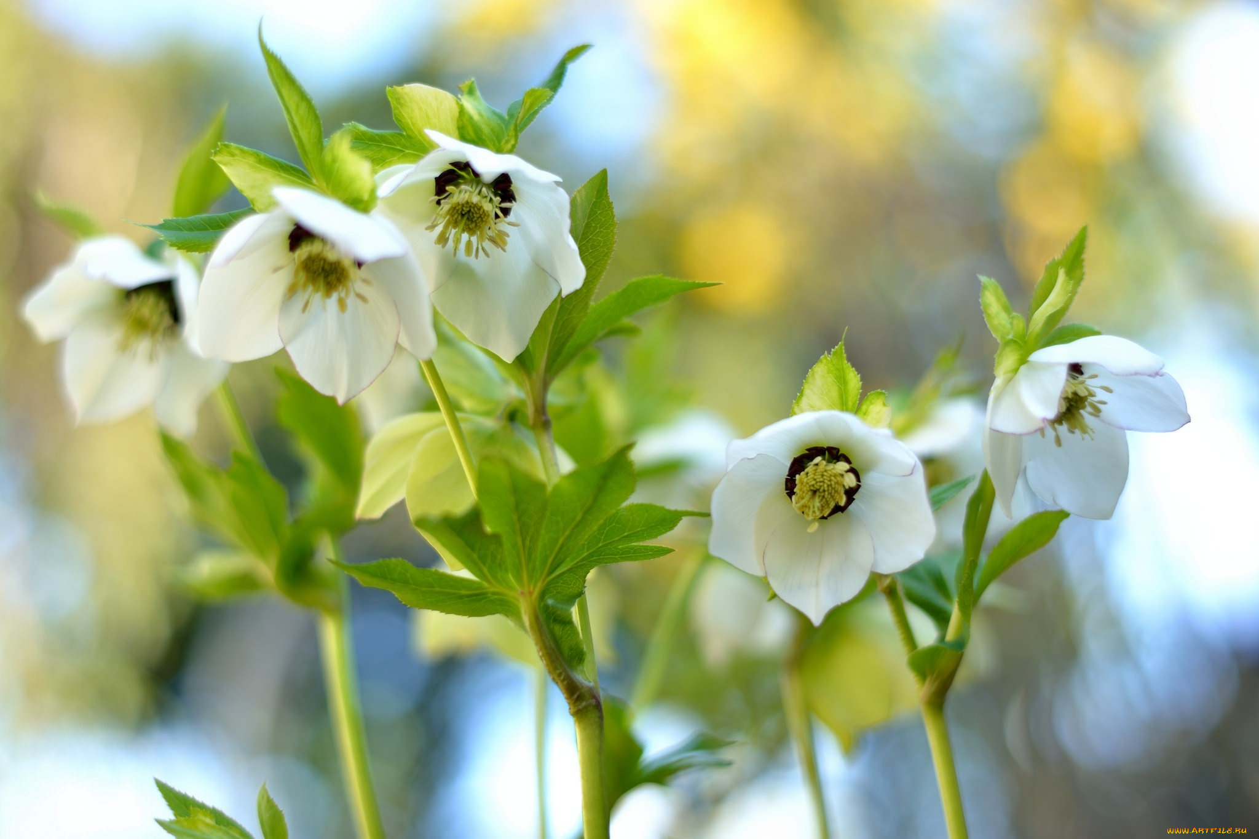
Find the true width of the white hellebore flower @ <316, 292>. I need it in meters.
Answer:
0.061 m
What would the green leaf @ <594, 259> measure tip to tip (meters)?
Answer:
0.057 m
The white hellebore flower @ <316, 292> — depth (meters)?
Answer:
0.319 m
